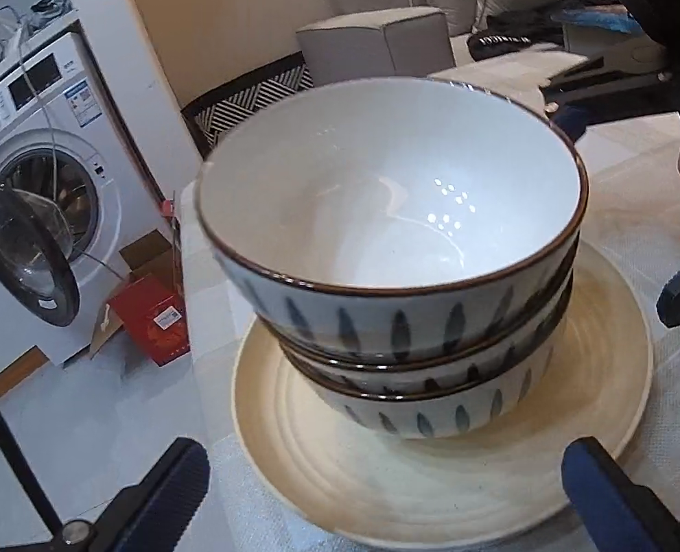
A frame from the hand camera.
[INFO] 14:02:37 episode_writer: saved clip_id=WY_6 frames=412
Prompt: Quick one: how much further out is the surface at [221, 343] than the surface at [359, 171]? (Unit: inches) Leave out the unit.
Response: 4.6

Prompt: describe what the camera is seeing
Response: A stack of three white bowls with dark leaf-like marks sits on a cream plate on a cloth-covered table, with gripper fingers at the bottom and an open front-loading washing machine in the background.

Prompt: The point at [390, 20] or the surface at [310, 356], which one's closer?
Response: surface at [310, 356]

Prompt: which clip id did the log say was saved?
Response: WY_6

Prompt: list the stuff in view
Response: Stacked bowls, a plate, a tablecloth, a washing machine, a red box, a grey cube-shaped seat and gripper fingers.

